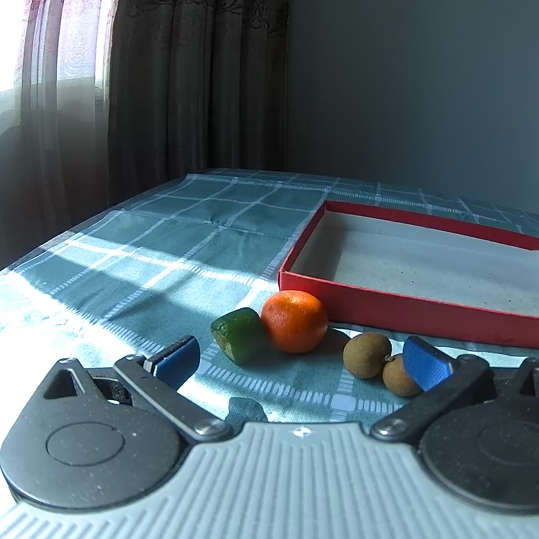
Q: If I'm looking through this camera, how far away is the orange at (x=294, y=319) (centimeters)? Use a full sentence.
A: Seen from the camera, the orange at (x=294, y=319) lies at a depth of 18.6 cm.
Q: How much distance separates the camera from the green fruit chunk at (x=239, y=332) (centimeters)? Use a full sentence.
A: From the viewpoint of this photo, the green fruit chunk at (x=239, y=332) is 17.8 cm away.
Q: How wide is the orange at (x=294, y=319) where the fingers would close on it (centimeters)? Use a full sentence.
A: The true width of the orange at (x=294, y=319) is 3.8 cm.
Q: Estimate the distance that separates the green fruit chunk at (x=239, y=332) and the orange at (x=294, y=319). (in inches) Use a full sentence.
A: In the real scene, the green fruit chunk at (x=239, y=332) and the orange at (x=294, y=319) are separated by 1.4 in, point to point.
